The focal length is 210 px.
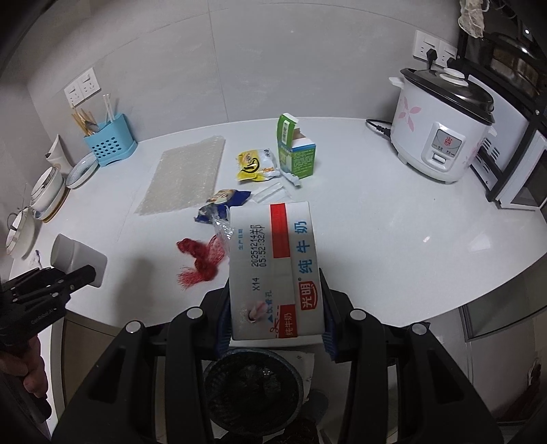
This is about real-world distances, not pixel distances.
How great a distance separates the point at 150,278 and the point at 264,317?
297mm

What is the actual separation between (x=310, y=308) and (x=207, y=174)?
401mm

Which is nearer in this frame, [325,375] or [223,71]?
[223,71]

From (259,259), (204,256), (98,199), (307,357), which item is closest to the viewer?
(259,259)

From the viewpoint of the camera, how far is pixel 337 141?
471 mm

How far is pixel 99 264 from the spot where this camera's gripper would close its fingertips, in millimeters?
198

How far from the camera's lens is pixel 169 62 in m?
0.367

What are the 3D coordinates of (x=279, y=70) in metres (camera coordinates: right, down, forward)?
(0.003, -0.380, 0.427)

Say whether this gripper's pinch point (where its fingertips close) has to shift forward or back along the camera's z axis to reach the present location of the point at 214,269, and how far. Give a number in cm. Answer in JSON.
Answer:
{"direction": "forward", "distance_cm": 16.5}

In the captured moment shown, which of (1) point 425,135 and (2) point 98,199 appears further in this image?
(2) point 98,199

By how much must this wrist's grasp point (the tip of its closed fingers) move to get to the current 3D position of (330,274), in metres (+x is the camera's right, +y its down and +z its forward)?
(0.072, 0.038, 0.158)

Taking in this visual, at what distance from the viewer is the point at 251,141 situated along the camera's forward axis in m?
0.484

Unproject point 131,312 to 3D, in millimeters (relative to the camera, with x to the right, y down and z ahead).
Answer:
(-239, 146, 256)

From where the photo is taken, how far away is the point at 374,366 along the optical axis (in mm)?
47

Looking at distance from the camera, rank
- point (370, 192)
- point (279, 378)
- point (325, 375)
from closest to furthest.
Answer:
1. point (370, 192)
2. point (279, 378)
3. point (325, 375)

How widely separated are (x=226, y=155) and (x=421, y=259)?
17.61 inches

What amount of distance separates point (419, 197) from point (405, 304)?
229 mm

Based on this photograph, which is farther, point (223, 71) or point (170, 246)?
point (223, 71)

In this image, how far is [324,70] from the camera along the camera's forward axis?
426mm

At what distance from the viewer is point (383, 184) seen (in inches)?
15.13

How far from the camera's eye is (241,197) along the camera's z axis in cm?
35.6

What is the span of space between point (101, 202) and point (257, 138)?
45.4cm

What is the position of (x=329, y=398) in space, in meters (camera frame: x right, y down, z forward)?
(0.252, 0.879, 0.759)

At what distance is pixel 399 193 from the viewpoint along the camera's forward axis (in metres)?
0.369

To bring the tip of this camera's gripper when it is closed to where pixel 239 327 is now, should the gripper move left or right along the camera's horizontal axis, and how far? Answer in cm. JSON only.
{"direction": "left", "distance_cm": 1.8}

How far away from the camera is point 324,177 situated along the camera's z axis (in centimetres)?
39.9

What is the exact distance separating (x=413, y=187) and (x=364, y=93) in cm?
30.2
